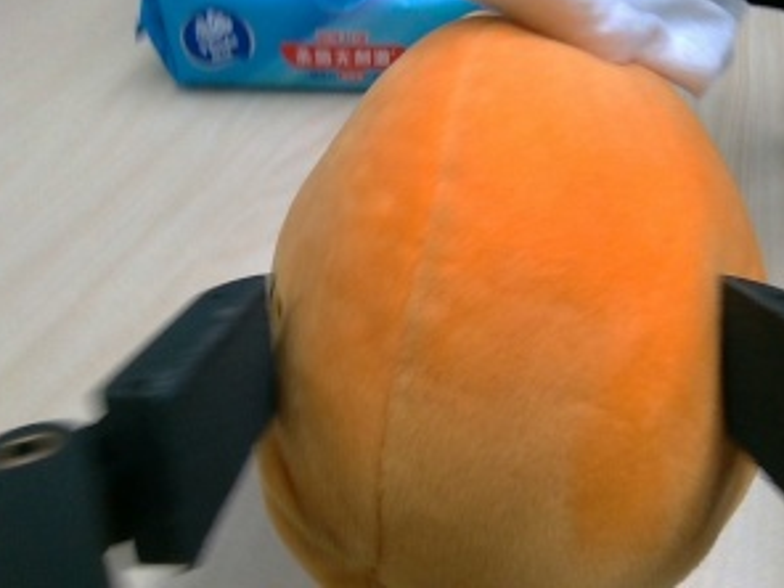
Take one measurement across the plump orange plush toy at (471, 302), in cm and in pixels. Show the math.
True span ≈ 6.8 cm
Endpoints: (274, 295), (719, 313)
Apparent span = √((719 - 274)² + (313 - 295)²) = 445 px
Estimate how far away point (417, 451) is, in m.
0.07
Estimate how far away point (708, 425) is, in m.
0.08
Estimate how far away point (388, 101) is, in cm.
9.0
